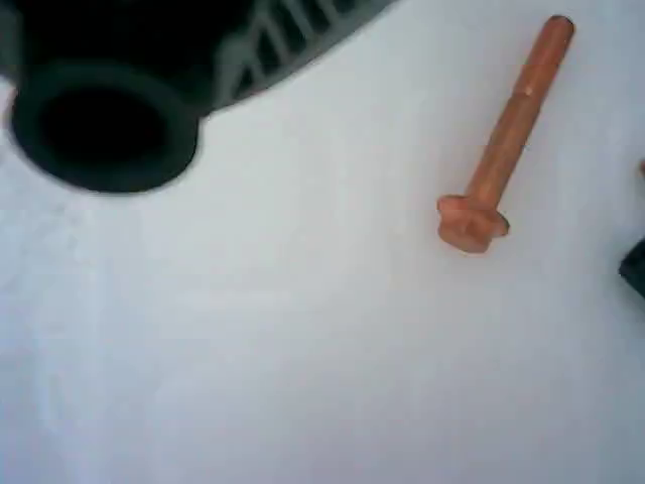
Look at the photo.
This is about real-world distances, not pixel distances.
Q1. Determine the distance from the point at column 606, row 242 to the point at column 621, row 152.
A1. 5.1 cm

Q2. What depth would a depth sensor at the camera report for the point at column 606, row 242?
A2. 25.9 cm

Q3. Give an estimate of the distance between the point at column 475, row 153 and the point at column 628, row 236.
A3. 9.8 cm

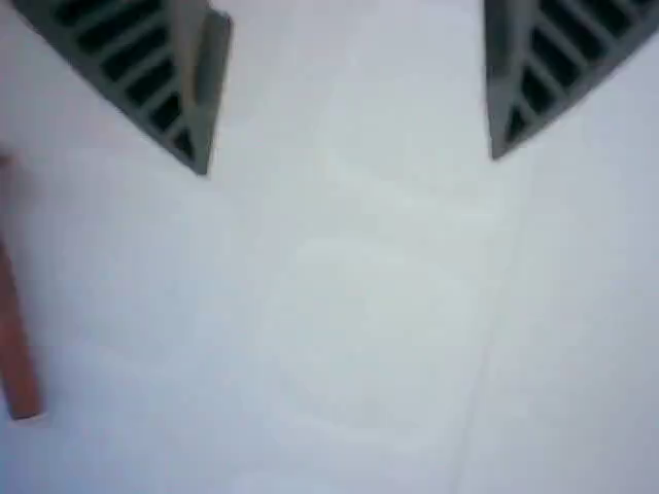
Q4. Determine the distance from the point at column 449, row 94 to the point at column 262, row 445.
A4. 23.5 cm

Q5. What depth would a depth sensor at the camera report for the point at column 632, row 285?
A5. 26.0 cm

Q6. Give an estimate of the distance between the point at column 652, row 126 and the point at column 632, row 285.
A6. 9.2 cm

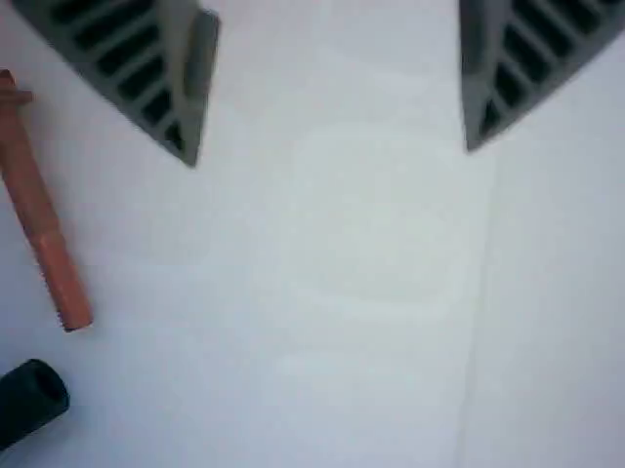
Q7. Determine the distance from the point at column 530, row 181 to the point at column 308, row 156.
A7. 14.1 cm

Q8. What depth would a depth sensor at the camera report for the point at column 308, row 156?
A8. 28.8 cm

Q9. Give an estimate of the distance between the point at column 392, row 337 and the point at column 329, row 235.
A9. 7.5 cm

